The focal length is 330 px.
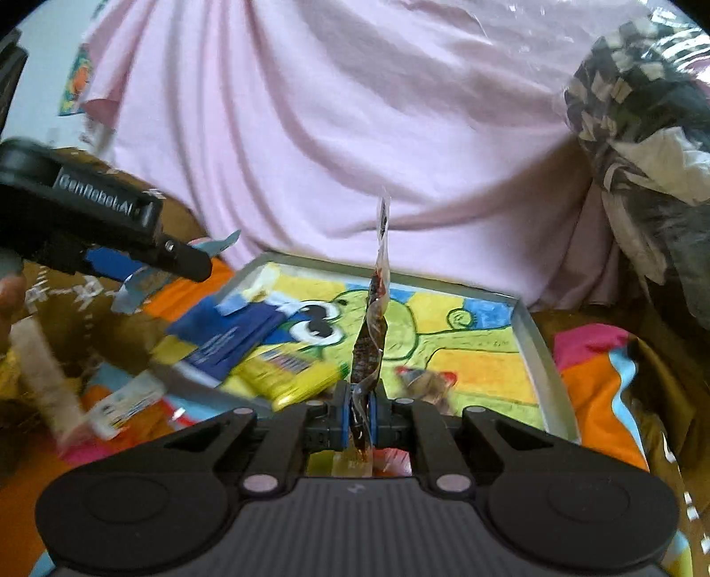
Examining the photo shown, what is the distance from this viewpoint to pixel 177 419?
22.4cm

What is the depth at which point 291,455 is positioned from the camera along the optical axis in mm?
67

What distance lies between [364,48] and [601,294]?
18.79 inches

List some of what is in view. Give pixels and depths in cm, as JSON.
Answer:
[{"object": "yellow packet", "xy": [289, 375], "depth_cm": 21.8}, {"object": "blue packet", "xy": [231, 337], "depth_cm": 29.6}, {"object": "small red-ended wrapped snack", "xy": [424, 382], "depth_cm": 25.3}]

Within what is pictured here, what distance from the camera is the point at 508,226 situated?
0.418 metres

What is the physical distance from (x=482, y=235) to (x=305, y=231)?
238mm

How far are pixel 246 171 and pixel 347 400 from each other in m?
0.390

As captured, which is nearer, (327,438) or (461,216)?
(327,438)

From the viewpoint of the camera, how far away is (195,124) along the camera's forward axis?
1.166ft

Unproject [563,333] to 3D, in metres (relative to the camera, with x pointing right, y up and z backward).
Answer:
(0.228, -0.026, -0.311)

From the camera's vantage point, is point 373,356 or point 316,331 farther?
point 316,331

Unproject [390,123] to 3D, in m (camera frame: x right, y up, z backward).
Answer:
(0.045, 0.249, -0.389)

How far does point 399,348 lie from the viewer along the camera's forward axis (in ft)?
1.093

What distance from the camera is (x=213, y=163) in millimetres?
394

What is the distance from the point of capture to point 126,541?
32 millimetres

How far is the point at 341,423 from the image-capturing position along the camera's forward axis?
3.72 inches

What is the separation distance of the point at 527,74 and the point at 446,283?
0.343 meters

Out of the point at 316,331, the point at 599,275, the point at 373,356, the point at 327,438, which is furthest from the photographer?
the point at 599,275
